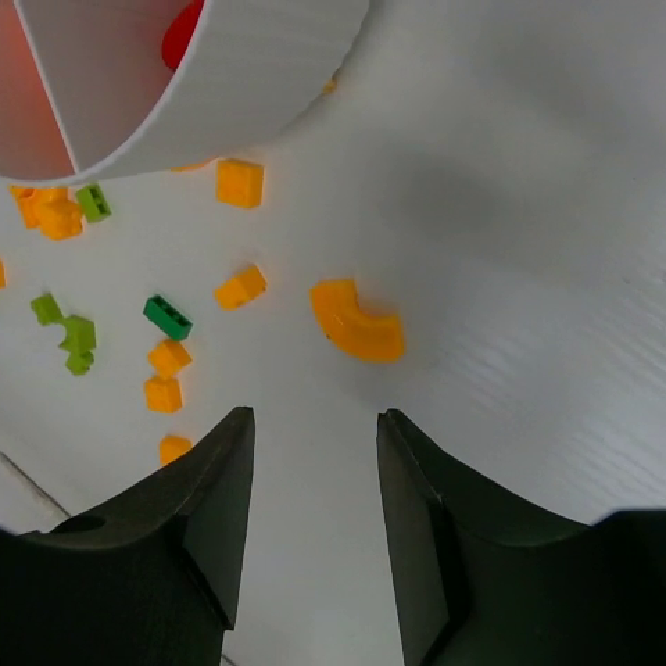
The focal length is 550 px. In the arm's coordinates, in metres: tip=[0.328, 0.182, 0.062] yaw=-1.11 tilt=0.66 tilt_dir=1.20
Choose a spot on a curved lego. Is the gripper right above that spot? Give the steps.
Curved lego: pixel (365, 336)
Spot straight below the gripper: (408, 329)
Offset right in the picture ≈ -0.015 m
Offset up in the picture ≈ -0.004 m
Picture right, in the arm's axes = (cos(yaw), sin(yaw)) = (cos(-1.11), sin(-1.11)) = (0.445, -0.896)
Picture up, in the arm's axes = (-sin(yaw), cos(yaw)) = (0.896, 0.445)
Move = offset right × picture right + offset up × picture up = -0.015 × (0.445, -0.896) + (-0.004) × (0.896, 0.445) = (-0.010, 0.012) m
New position = tip + move = (0.328, 0.182) + (-0.010, 0.012) = (0.318, 0.194) m
Length of the move = √((-0.010)² + 0.012²) = 0.016 m
Lined up (within 0.02 m)? 0.016 < 0.02, so yes
